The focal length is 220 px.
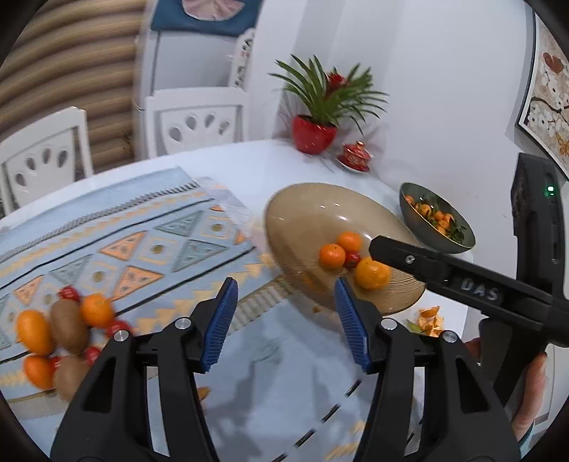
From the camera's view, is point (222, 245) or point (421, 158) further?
point (421, 158)

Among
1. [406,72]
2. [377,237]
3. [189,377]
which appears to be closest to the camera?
[189,377]

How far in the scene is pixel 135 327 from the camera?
0.615 feet

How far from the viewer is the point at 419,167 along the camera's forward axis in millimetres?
589

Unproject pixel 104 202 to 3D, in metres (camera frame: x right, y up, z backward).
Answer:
(-0.346, 0.049, -0.315)

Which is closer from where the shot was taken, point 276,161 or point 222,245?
point 222,245

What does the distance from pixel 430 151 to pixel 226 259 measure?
2.135 feet

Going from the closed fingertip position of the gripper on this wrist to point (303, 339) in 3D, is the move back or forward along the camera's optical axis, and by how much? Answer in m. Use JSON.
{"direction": "forward", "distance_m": 0.101}

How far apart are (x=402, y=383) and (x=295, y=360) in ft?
0.636

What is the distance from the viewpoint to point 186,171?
1.517 ft

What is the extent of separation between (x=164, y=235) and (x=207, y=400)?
233 mm

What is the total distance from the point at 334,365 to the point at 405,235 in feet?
0.872

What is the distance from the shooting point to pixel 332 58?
636mm

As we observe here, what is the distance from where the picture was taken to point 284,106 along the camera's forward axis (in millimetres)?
689

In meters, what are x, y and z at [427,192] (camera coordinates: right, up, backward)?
(0.445, 0.112, -0.572)

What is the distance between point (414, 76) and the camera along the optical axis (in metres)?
0.473

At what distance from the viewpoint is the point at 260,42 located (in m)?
0.610

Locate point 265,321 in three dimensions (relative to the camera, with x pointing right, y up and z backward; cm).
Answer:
(-2.3, -11.0, -24.0)

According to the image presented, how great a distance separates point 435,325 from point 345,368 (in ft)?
0.624

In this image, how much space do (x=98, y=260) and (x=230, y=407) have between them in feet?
0.839

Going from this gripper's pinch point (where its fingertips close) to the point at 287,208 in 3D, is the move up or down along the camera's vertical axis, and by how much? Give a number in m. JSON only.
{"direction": "up", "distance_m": 0.067}

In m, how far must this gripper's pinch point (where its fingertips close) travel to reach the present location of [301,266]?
0.202

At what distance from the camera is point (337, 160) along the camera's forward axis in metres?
0.735

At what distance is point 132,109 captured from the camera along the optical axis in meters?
1.056

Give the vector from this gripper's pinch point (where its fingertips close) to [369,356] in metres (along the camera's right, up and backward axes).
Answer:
(0.029, -0.009, 0.069)

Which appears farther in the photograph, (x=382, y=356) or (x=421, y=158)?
(x=421, y=158)

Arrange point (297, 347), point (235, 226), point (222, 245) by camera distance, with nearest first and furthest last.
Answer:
point (297, 347) → point (222, 245) → point (235, 226)
